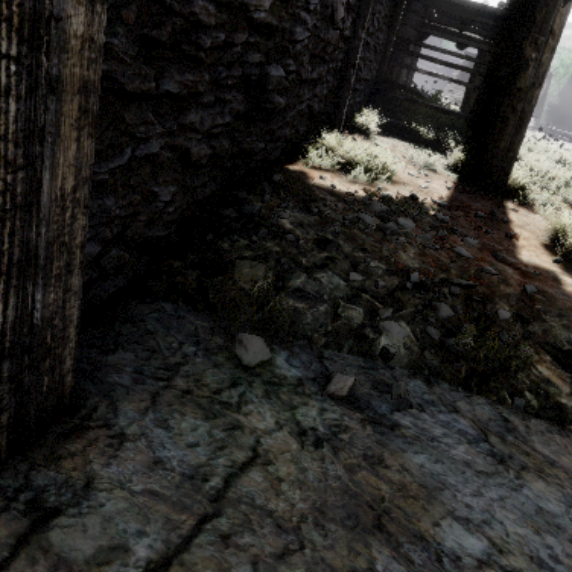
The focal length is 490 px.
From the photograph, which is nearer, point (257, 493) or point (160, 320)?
point (257, 493)

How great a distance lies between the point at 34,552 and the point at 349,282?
6.61 feet

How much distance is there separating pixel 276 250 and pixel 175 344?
3.20 feet

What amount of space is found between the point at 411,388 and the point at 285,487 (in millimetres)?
953

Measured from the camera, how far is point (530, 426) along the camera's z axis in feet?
7.82

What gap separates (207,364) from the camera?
2288mm

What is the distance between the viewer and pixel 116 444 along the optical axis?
1.75m

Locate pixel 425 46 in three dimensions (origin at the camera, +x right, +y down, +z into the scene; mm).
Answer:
(2558, -4386, 8207)

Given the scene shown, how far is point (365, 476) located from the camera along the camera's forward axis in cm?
182

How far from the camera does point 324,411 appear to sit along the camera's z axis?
2128 millimetres

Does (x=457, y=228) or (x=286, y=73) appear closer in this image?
(x=286, y=73)

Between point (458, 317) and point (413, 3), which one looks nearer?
point (458, 317)

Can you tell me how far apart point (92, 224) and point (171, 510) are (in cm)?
113

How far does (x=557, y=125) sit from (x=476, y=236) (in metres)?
38.9

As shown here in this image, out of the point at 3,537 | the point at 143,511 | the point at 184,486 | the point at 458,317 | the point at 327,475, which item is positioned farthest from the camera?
the point at 458,317

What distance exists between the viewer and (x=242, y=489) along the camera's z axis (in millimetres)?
1679

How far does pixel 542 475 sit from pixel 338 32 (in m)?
4.09

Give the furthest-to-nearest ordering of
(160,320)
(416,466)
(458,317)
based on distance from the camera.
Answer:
1. (458,317)
2. (160,320)
3. (416,466)

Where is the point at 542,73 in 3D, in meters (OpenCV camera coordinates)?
(2.92, -2.41, 4.97)

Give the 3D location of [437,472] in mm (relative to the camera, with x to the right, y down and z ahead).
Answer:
(605, 718, 1934)

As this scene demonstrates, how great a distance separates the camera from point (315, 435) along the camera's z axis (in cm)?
198

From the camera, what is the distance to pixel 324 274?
2.99 m

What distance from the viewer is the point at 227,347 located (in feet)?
7.99
